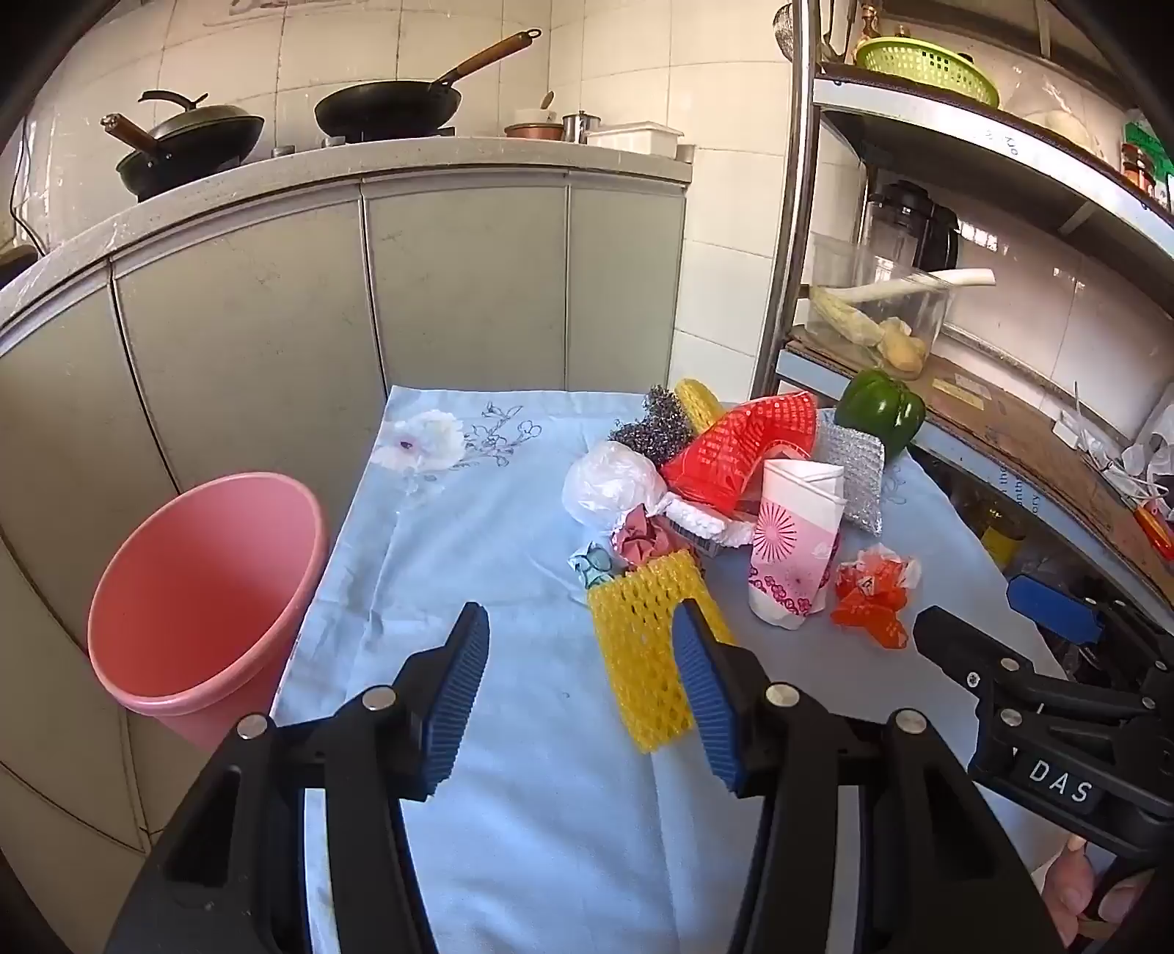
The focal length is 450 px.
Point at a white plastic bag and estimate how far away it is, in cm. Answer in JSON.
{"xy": [613, 478], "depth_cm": 26.2}
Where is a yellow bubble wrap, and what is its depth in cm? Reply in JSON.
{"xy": [633, 607], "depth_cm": 17.9}
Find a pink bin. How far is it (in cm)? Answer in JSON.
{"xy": [218, 647], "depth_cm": 31.0}
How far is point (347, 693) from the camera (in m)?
0.18
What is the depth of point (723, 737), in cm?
7.4
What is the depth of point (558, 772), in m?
0.17
